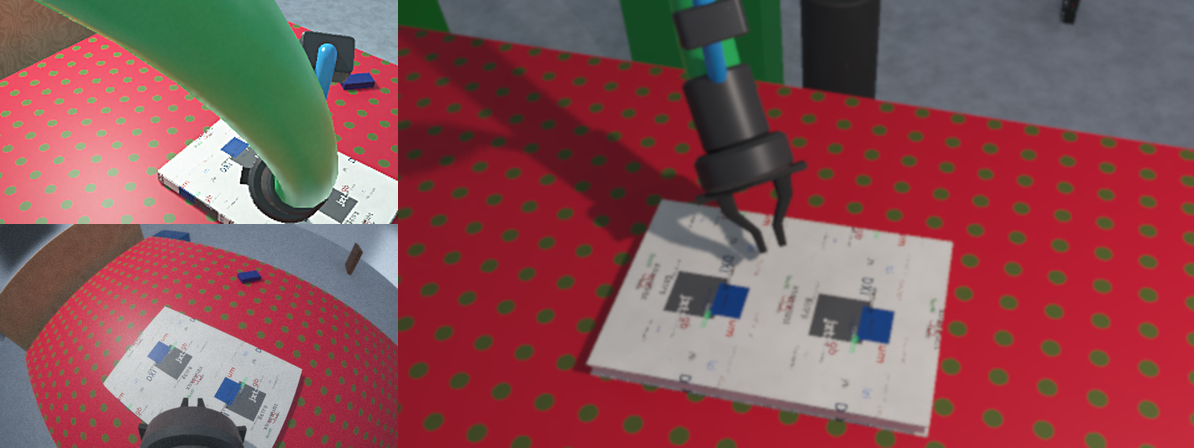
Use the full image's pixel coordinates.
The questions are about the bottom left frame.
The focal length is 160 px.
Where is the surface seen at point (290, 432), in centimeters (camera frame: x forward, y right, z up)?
(16.1, 12.3, -12.9)

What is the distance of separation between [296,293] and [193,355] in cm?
25.5

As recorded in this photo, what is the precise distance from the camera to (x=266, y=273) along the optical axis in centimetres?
32.3

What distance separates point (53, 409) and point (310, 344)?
48.9 cm

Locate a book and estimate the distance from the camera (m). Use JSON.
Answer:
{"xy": [206, 373], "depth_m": 0.203}

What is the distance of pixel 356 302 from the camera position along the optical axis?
1412 mm

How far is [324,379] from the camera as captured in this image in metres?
0.19

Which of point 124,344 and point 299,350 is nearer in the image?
point 299,350

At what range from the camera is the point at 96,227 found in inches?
13.81

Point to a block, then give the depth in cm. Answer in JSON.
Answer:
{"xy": [249, 276], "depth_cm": 30.2}

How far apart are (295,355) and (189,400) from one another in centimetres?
17.4

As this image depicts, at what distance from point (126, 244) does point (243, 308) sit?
1.664 ft

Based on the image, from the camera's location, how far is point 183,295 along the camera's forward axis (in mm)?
302

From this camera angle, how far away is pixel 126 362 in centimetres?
22.0

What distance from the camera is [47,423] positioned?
0.573 feet

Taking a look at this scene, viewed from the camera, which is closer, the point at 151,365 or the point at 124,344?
the point at 151,365

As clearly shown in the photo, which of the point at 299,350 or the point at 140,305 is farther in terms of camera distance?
the point at 140,305

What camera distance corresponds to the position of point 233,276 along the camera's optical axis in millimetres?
322

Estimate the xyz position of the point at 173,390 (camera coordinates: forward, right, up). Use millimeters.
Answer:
(194, -33, -70)
